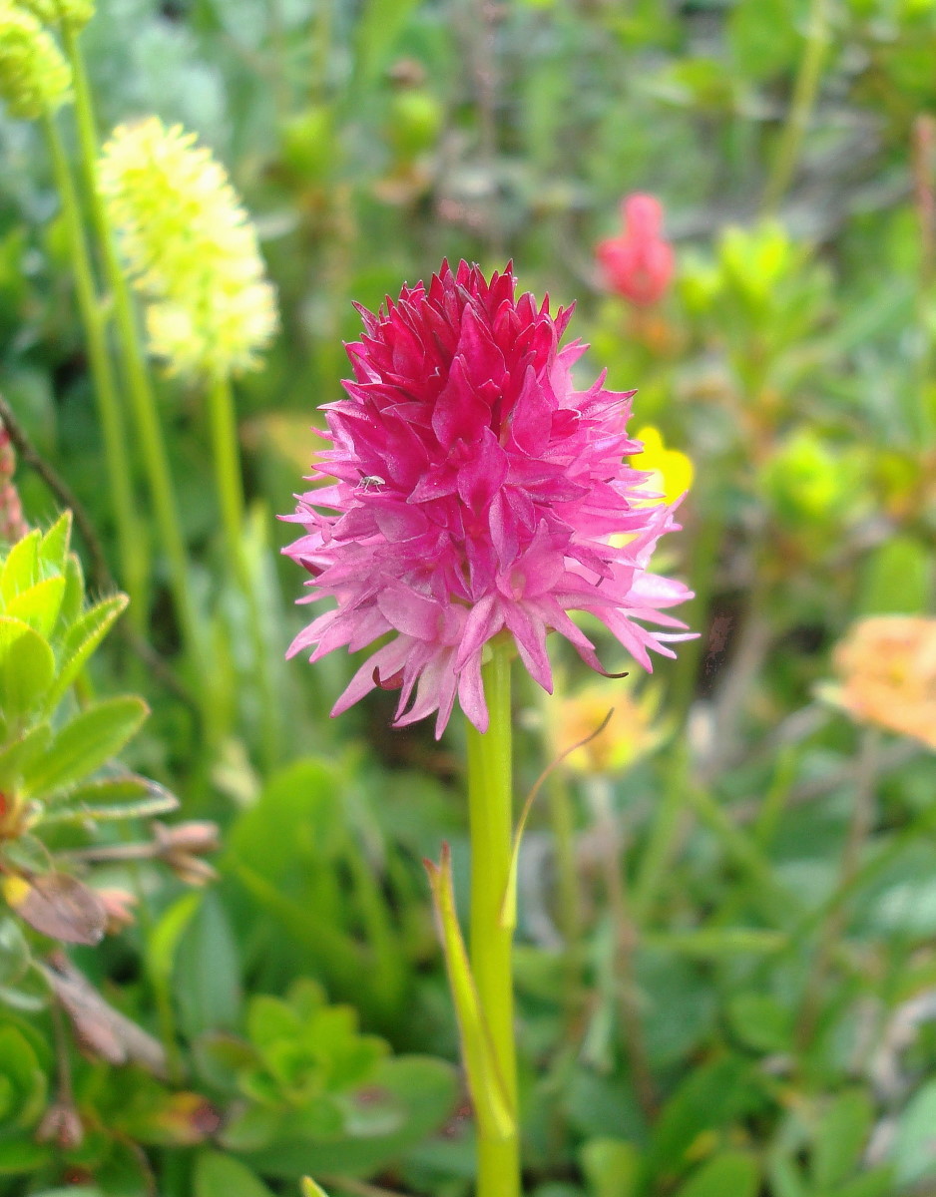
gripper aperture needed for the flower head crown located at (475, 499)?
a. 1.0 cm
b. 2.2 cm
b.
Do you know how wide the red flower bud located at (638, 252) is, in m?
0.009 m.
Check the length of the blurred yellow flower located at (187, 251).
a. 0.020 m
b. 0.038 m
a.
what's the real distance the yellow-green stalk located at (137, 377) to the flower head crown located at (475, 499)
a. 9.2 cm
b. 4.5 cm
b.
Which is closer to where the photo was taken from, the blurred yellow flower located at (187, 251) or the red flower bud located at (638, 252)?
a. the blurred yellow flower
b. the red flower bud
a.
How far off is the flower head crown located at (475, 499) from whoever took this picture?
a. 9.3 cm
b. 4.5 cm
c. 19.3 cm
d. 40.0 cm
a.
